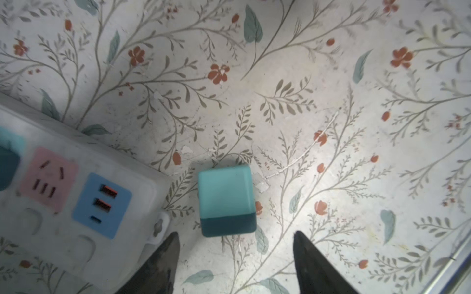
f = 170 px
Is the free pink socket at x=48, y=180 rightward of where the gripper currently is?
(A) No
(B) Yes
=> A
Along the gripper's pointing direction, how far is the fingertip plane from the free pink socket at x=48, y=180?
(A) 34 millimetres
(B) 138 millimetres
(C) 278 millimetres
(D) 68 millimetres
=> A
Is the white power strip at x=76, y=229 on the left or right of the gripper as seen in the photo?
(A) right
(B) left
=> B
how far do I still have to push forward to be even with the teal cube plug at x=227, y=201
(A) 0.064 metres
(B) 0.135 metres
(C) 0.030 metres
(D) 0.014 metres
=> C
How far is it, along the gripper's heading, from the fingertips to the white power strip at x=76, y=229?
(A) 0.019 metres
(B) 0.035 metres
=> A
